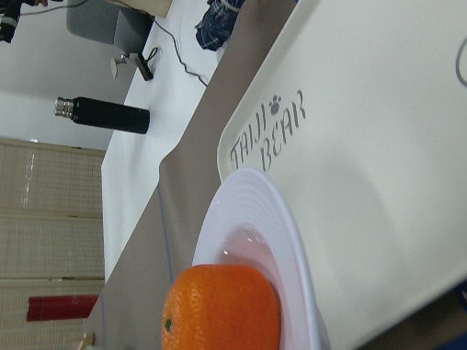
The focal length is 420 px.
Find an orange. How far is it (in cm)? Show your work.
Location: (220, 328)
Opposite edges: (161, 328), (279, 328)
Span in pixels = 279 - 161 = 118 px
Real span ≈ 5.7 cm
Distance from the camera = focal length * real span / span in pixels = 420 * 5.7 / 118 = 20.3 cm
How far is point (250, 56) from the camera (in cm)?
46.4
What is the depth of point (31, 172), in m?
2.030
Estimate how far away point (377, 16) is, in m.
0.306
